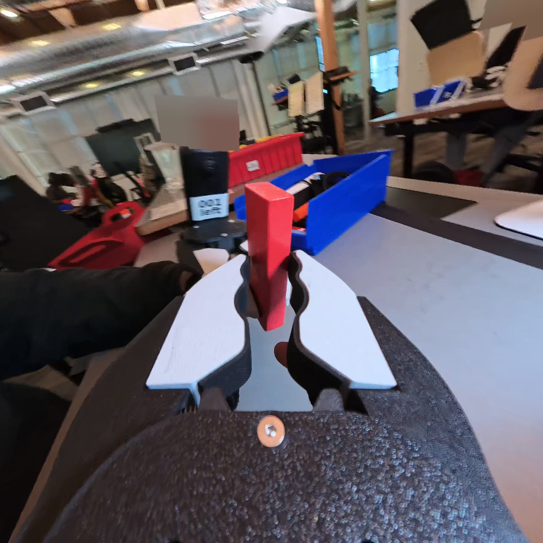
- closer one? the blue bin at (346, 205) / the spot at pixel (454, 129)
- The blue bin at (346, 205)
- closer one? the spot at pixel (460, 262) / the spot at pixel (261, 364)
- The spot at pixel (261, 364)
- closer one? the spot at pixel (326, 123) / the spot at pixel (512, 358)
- The spot at pixel (512, 358)
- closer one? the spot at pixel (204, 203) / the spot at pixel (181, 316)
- The spot at pixel (181, 316)
